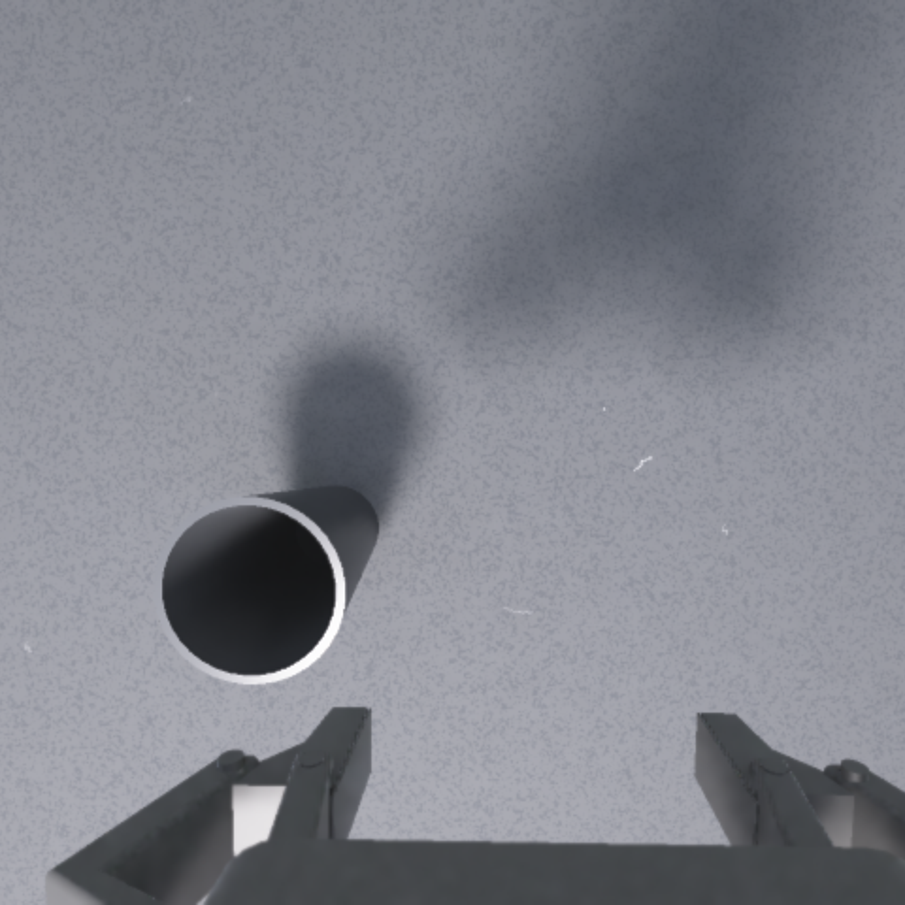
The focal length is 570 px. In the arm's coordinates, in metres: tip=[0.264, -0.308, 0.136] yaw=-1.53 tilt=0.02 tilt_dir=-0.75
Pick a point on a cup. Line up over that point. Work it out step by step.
Cup: pixel (263, 579)
Where the gripper would land: (509, 550)
Offset right in the image ~ -0.115 m
Offset up in the image ~ -0.003 m
Image right, in the arm's axes = (cos(yaw), sin(yaw)) = (cos(-1.53), sin(-1.53)) = (0.041, -0.999)
Image up, in the arm's axes = (-sin(yaw), cos(yaw)) = (0.999, 0.041)
Move = offset right * image right + offset up * image up = -0.115 * (0.041, -0.999) + (-0.003) * (0.999, 0.041) = (-0.008, 0.115) m
New position = tip + move = (0.264, -0.308) + (-0.008, 0.115) = (0.256, -0.193) m
Length of the move = sqrt((-0.008)**2 + 0.115**2) = 0.115 m
Lined up before moving (within 0.02 m)? 0.115 >= 0.02, so no
